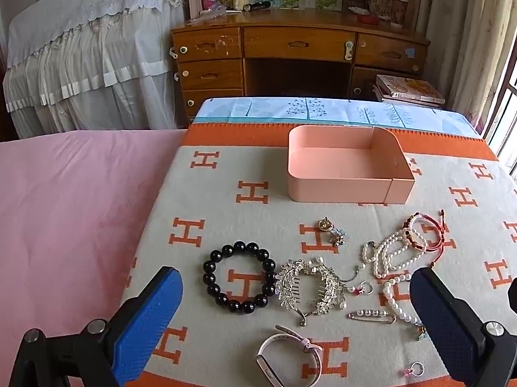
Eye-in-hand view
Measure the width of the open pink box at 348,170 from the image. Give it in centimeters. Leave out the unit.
19
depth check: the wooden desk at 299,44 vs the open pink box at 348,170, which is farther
wooden desk
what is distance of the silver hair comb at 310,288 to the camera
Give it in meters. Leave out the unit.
0.29
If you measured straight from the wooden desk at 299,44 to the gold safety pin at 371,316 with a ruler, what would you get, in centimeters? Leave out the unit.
111
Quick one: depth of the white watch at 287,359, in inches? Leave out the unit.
9
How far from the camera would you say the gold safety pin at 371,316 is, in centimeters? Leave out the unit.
27
